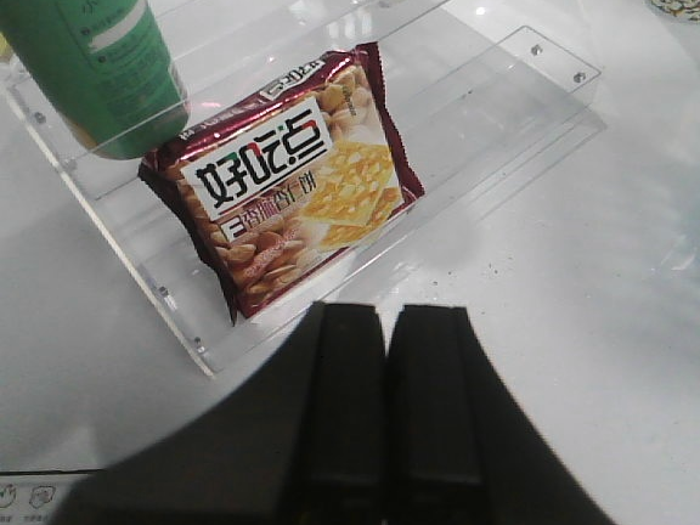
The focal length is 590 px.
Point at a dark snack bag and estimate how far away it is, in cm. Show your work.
Position in the image: (284, 181)
Opposite edges: (192, 239), (388, 114)
Apparent size = √((388 − 192)² + (239 − 114)²) = 232 px
Actual size ≈ 13.4 cm
Distance from the camera = focal length × actual size ÷ apparent size = 590 × 13.4 ÷ 232 = 34.1 cm
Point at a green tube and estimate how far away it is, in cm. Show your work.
Position in the image: (77, 20)
Opposite edges: (28, 70), (152, 16)
Apparent size = √((152 − 28)² + (70 − 16)²) = 135 px
Actual size ≈ 6.2 cm
Distance from the camera = focal length × actual size ÷ apparent size = 590 × 6.2 ÷ 135 = 27.1 cm
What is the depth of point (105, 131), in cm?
31.0
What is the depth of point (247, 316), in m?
0.37
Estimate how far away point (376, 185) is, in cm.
37.4
